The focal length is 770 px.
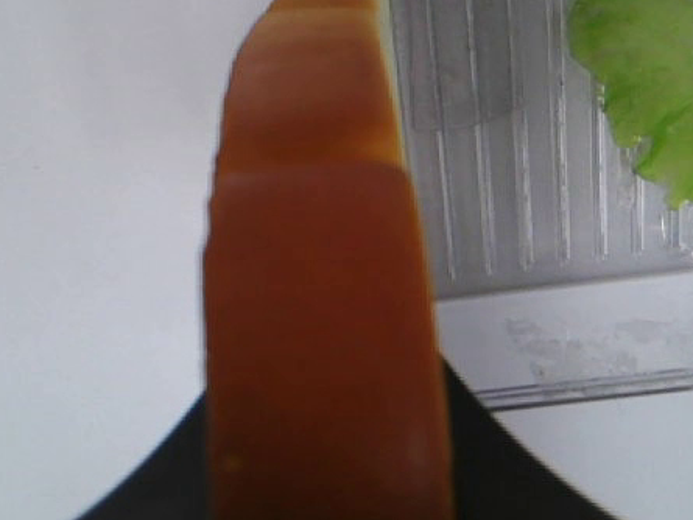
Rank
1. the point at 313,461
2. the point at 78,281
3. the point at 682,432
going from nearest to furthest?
the point at 313,461 < the point at 78,281 < the point at 682,432

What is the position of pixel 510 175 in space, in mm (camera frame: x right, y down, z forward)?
(48, -25, 225)

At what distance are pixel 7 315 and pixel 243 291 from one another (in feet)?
0.657

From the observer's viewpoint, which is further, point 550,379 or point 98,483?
point 98,483

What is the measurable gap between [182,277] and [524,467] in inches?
6.51

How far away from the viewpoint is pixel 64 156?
0.216 m

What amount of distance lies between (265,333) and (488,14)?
16.7 cm

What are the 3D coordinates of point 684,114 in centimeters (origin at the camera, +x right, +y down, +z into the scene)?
(9.2, -4.0, 21.1)

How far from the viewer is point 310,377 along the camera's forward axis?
0.202ft

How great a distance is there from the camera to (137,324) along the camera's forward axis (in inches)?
9.41

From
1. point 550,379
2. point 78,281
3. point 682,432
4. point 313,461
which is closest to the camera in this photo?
point 313,461

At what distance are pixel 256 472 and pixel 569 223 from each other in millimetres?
187

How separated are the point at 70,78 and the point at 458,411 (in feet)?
0.524

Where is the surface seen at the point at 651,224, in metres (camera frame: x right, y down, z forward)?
(0.091, -0.011, 0.233)

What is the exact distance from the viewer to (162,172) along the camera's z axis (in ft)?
0.719

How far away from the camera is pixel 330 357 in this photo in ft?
0.202

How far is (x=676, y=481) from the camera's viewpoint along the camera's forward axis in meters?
0.268

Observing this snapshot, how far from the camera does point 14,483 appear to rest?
0.261 meters

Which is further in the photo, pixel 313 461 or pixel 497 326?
pixel 497 326

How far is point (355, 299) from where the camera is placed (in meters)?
0.062

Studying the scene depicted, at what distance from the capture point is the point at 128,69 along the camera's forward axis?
20.6cm

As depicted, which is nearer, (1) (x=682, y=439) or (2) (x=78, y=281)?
(2) (x=78, y=281)

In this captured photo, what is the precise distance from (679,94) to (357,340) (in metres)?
0.179
